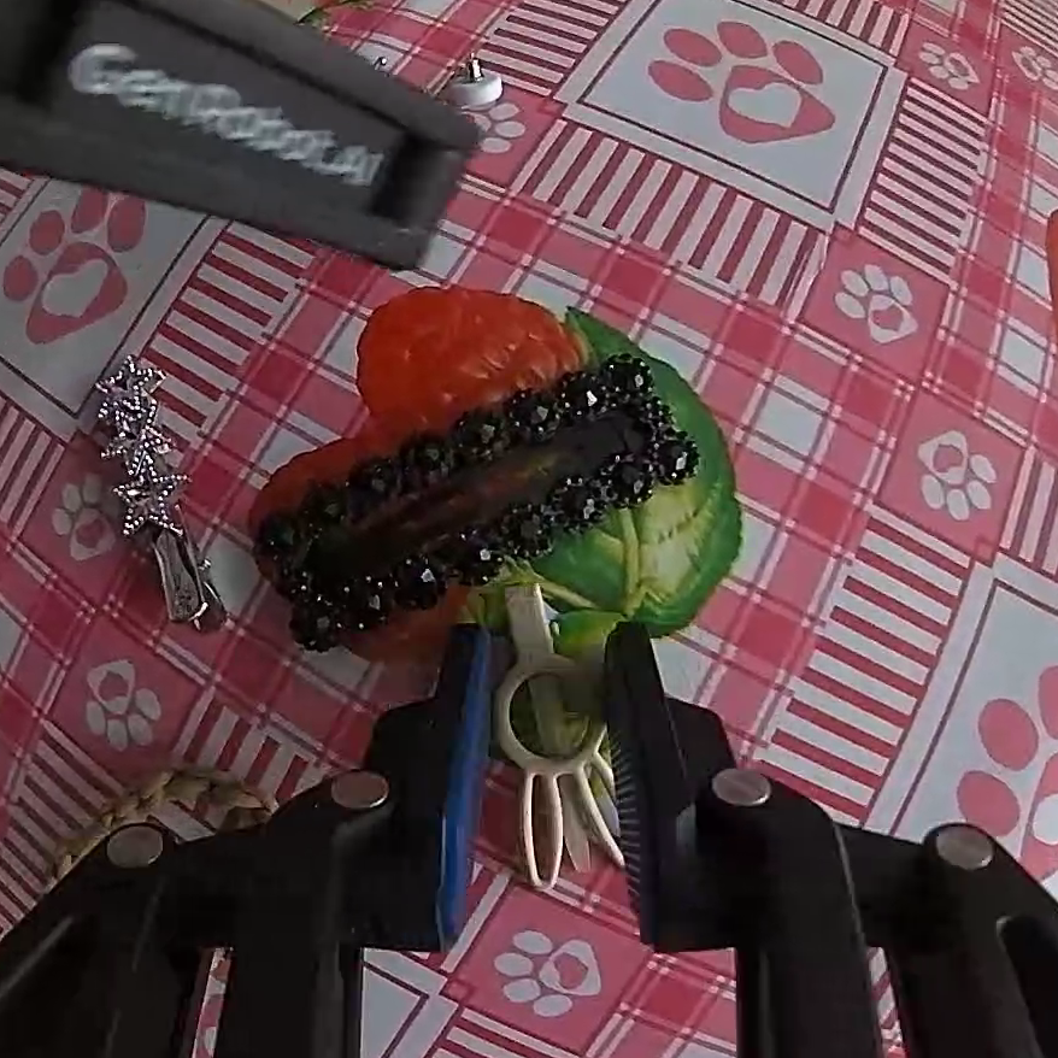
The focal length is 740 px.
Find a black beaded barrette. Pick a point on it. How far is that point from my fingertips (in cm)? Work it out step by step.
Where the fingertips would meet: pixel (549, 667), depth ≈ 12.9 cm
Black beaded barrette: pixel (425, 518), depth ≈ 12.7 cm
Forward = object depth − fingertip depth = 12.7 − 12.9 = -0.2 cm
Right of the fingertips ≈ -2.1 cm
Down from the fingertips ≈ -2.7 cm
Distance = √(forward² + right² + down²) = √((-0.2)² + (-2.1)² + (-2.7)²) = 3.4 cm
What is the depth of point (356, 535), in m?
0.127
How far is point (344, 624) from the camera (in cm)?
12.4
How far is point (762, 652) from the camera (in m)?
0.128
